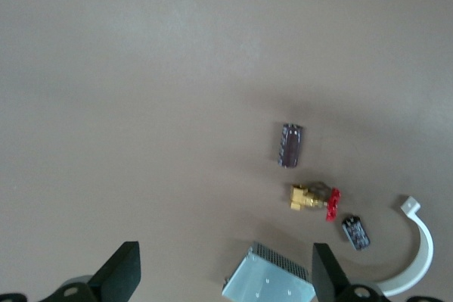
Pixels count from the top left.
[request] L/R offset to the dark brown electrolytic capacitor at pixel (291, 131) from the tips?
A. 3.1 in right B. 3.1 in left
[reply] A.
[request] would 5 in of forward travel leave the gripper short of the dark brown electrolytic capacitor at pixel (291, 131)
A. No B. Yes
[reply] B.
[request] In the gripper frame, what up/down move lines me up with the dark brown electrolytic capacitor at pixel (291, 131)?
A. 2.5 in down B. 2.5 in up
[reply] B.
